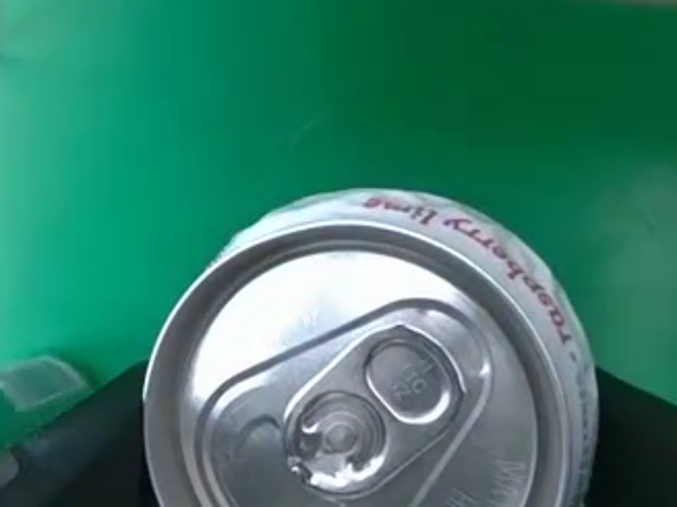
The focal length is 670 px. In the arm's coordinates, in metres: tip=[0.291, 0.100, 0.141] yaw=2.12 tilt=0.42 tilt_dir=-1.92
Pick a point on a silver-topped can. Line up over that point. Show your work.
Silver-topped can: pixel (363, 396)
Where the gripper would land: (370, 394)
Offset right in the image ≈ 0.005 m
Offset up in the image ≈ 0.005 m
Image right, in the arm's axes = (cos(yaw), sin(yaw)) = (cos(2.12), sin(2.12)) = (-0.522, 0.853)
Image up, in the arm's axes = (-sin(yaw), cos(yaw)) = (-0.853, -0.522)
Move = offset right × image right + offset up × image up = 0.005 × (-0.522, 0.853) + 0.005 × (-0.853, -0.522) = (-0.007, 0.002) m
Goal = tip + move = (0.291, 0.100) + (-0.007, 0.002) = (0.284, 0.102) m
Distance to move = √((-0.007)² + 0.002²) = 0.007 m
Already lined up (within 0.02 m)? 0.007 < 0.02, so yes
